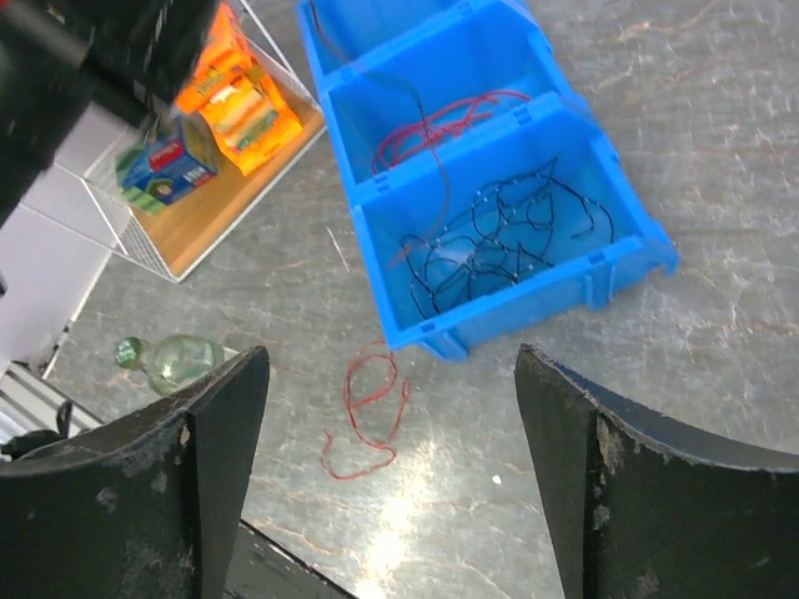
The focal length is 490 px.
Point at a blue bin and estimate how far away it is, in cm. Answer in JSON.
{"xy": [576, 240], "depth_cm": 47.2}
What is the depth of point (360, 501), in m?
0.47
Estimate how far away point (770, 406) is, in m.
0.38
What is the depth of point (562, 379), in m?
0.11
